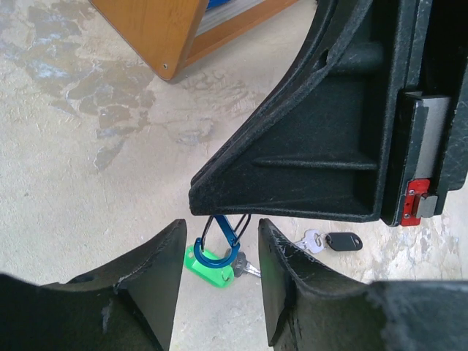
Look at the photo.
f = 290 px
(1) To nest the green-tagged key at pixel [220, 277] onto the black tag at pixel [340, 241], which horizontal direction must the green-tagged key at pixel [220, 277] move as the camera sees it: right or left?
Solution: Right.
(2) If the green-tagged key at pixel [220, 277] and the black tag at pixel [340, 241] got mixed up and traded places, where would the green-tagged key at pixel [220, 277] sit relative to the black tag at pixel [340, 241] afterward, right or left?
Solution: Right.
